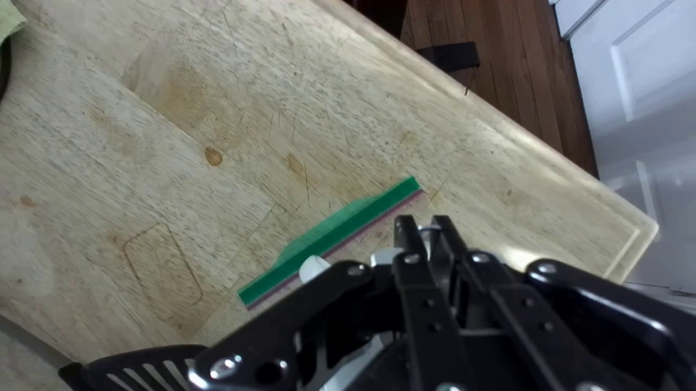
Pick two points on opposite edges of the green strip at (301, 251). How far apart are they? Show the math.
Physical span ≈ 16.5 cm
Edge pixels: (239, 294), (412, 177)
Span in the image = √((412 - 239)² + (294 - 177)²) = 209 px
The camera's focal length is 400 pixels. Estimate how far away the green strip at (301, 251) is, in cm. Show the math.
Depth = focal length × physical span / span in the image = 400 × 16.5 / 209 = 31.6 cm
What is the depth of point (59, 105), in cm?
33.8
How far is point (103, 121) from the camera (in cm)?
33.5
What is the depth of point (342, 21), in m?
0.336
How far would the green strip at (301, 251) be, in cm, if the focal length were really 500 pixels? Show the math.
Depth = focal length × physical span / span in the image = 500 × 16.5 / 209 = 39.5 cm
